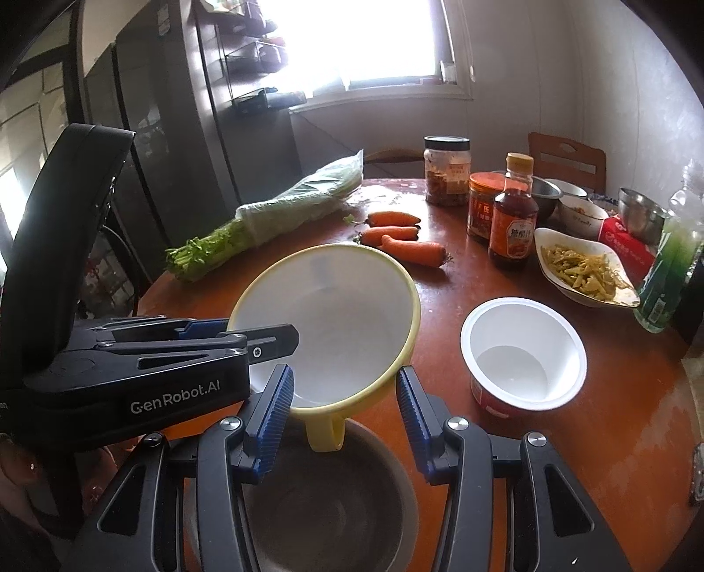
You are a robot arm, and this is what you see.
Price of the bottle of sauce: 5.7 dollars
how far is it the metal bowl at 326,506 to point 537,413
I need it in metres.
It comes to 0.183 metres.
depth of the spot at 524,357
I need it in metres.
Roughly 0.207 metres.
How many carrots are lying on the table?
There are three carrots on the table.
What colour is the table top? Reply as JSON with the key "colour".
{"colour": "reddish brown"}
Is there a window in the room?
Yes, there is.
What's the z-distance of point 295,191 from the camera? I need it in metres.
Close to 0.469 metres.
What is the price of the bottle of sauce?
The bottle of sauce costs 5.7 dollars.
